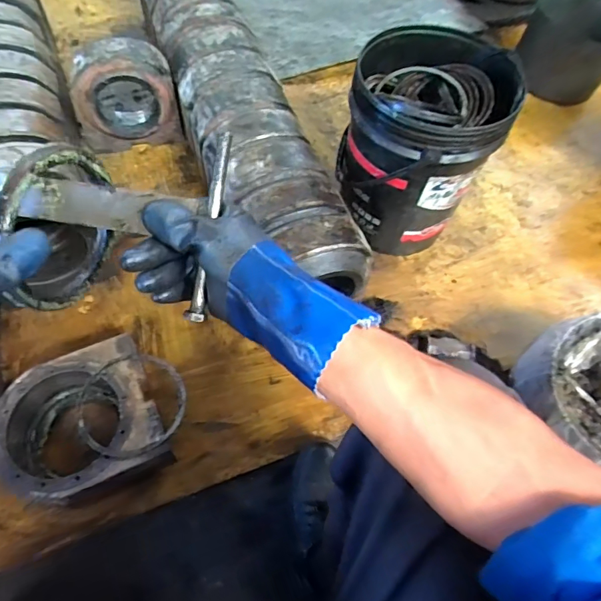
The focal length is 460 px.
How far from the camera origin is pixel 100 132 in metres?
1.159

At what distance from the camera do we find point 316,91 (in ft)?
4.646

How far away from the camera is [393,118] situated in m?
0.776

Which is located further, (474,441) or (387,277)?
(387,277)

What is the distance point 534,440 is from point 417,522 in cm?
11.6

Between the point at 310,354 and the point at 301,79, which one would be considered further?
the point at 301,79

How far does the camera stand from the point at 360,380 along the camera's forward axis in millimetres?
328

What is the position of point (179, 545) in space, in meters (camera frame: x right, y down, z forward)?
(-0.198, 0.401, 0.757)

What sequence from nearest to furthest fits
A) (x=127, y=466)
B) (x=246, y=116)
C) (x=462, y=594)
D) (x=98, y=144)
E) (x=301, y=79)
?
(x=462, y=594), (x=127, y=466), (x=246, y=116), (x=98, y=144), (x=301, y=79)

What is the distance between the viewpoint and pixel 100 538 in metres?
0.761

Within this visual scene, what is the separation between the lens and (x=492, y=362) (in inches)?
39.10

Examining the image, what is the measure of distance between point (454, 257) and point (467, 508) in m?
0.915

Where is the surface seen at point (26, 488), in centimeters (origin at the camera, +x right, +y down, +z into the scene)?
(-40.3, 27.8, 68.2)

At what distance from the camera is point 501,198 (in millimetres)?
1268

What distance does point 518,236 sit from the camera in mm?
1200

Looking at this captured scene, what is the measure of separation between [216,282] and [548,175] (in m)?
1.342

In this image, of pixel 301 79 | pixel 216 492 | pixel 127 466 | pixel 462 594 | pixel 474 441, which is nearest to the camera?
pixel 474 441

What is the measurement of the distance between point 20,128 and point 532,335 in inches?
43.52

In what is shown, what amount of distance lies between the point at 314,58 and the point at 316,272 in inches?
40.97

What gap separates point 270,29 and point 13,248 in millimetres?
1551

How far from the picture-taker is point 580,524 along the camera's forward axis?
252 millimetres

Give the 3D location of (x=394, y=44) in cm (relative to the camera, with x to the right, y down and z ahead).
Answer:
(18.5, -50.0, 90.6)

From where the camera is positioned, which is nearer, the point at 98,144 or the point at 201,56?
the point at 201,56
